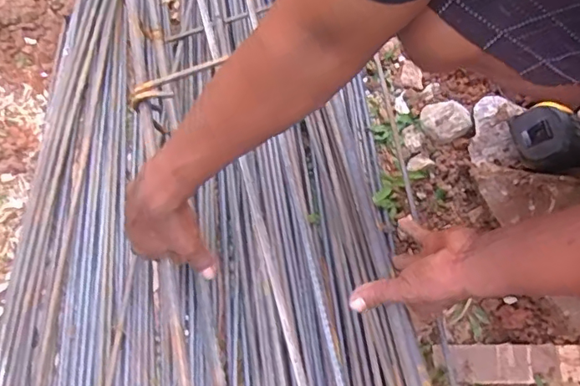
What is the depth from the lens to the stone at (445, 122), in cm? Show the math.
Opposite edges: (419, 122), (472, 123)
True size parallel to the image plane: about 7.3 cm
Size in pixels = sqrt((472 - 419)^2 + (123 - 122)^2) = 53 px
Focal length: about 510 px
Depth = focal length * true size / size in pixels = 510 * 7.3 / 53 = 70.2 cm
